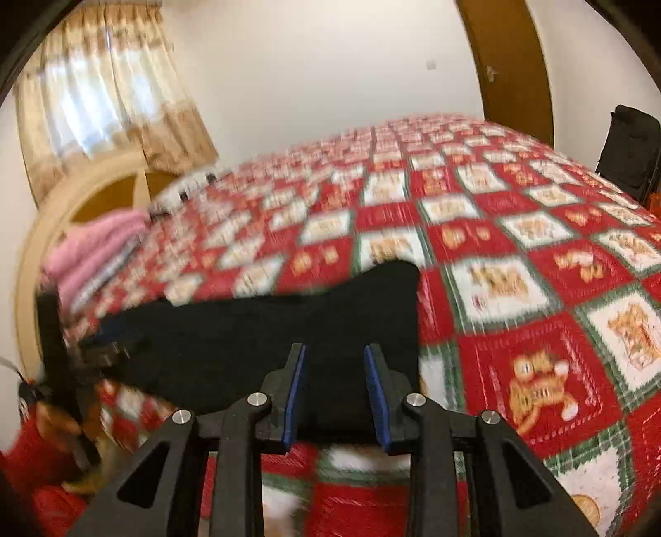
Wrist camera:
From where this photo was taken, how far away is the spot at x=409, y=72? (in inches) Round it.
I'd estimate 60 inches.
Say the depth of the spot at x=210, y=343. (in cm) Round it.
Roughly 25 centimeters.
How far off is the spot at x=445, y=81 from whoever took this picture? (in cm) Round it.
The spot at x=445, y=81 sits about 153 centimeters away.
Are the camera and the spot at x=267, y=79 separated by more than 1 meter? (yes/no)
yes
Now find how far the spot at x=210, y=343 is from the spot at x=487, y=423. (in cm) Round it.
Just about 26 centimeters.
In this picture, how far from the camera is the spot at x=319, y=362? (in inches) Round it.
7 inches.
